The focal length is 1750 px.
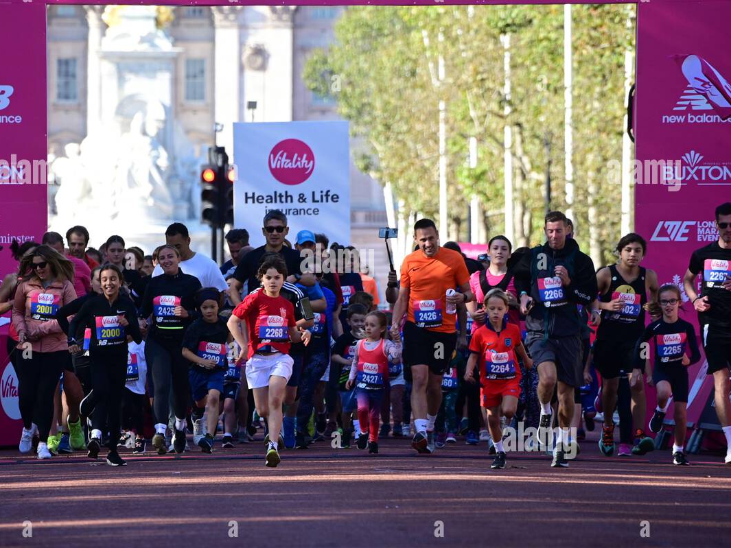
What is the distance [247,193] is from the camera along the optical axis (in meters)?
19.2

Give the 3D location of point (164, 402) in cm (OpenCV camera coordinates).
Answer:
(-181, 116, 1574)

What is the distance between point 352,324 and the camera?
56.2ft

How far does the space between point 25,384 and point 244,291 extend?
2722mm

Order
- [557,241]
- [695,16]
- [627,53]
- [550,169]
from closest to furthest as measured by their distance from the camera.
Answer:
[557,241]
[695,16]
[627,53]
[550,169]

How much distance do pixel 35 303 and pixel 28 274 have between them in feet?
0.99

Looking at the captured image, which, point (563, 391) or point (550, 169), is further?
point (550, 169)

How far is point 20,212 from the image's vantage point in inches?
676

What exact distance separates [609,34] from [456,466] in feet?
77.3

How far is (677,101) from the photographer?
17.3 meters

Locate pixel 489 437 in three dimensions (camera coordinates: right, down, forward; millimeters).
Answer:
(1197, 1581, 16895)

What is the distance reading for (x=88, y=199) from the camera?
204ft

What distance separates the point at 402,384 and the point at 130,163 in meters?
45.0

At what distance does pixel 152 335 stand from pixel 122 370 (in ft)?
3.67

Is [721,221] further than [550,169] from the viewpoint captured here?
No

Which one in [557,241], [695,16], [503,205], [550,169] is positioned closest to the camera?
[557,241]

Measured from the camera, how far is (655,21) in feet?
56.7

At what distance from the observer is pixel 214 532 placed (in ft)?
33.6

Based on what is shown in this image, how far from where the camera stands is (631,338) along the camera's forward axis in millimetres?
15864

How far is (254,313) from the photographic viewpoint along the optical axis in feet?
47.6

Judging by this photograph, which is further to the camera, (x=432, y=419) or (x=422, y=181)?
(x=422, y=181)

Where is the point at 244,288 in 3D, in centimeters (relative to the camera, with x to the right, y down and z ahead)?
(-126, 15, 1823)

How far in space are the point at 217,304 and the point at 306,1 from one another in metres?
3.27
